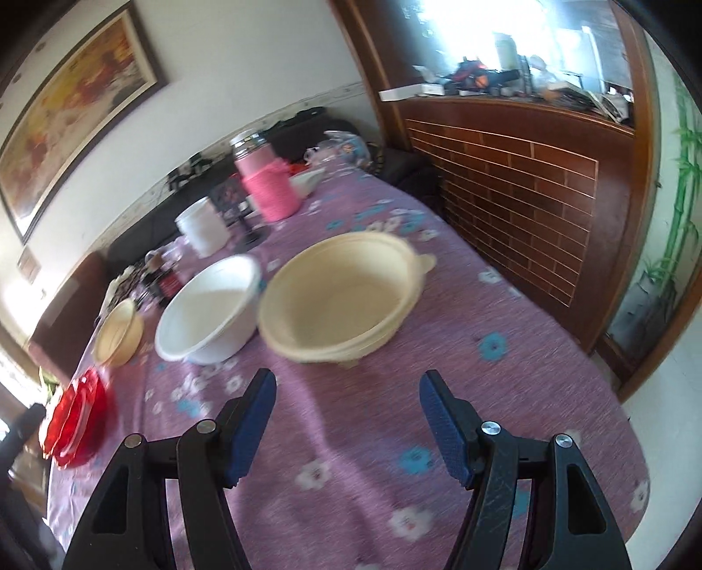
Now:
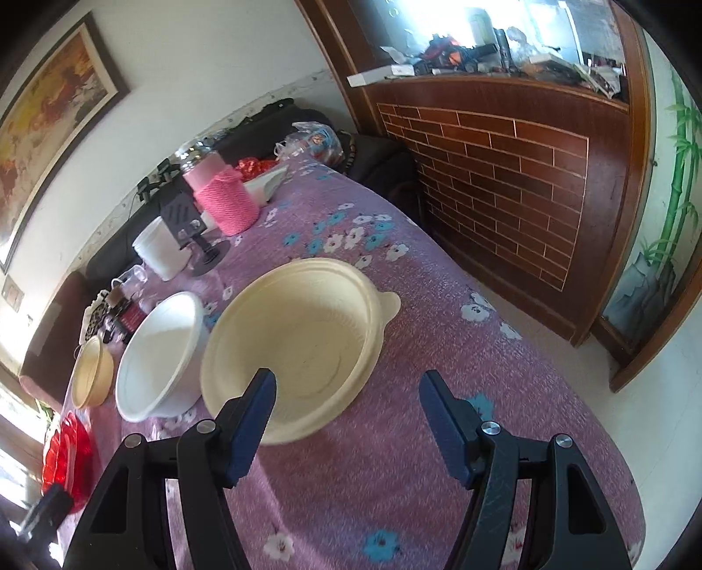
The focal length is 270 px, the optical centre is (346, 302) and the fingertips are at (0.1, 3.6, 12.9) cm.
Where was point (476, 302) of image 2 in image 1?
[490, 272]
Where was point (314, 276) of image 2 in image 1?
[363, 245]
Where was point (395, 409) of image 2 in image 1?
[429, 345]
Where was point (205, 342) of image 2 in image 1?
[260, 295]
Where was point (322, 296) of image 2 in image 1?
[367, 262]
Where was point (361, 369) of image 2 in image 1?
[400, 310]
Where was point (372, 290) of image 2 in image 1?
[412, 254]
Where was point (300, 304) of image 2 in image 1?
[347, 270]
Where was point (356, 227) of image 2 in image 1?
[393, 216]
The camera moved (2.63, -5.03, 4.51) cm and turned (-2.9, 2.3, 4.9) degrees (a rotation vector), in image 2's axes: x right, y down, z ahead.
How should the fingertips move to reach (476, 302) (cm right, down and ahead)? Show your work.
Match in image 1: (490, 272)
Lens distortion: too large to triangulate
Depth ≈ 17.7 cm
Right of the camera ≈ 9.3 cm
Down from the camera ≈ 0.0 cm
Offset = (right, down, depth) - fingertips = (9.3, 0.0, 17.7) - (0.1, 3.6, 12.9) = (9.2, -3.6, 4.8) cm
Would closing now pinch that exact spot? no
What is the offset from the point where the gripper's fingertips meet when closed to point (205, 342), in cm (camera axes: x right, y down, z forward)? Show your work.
Match in image 1: (260, 295)
Lens distortion: too large to triangulate
Depth ≈ 22.2 cm
Right of the camera ≈ -12.9 cm
Down from the camera ≈ 3.7 cm
Offset = (right, down, depth) - fingertips = (-12.9, 3.7, 22.2) - (0.1, 3.6, 12.9) = (-13.0, 0.1, 9.3) cm
Would closing now pinch that exact spot? no
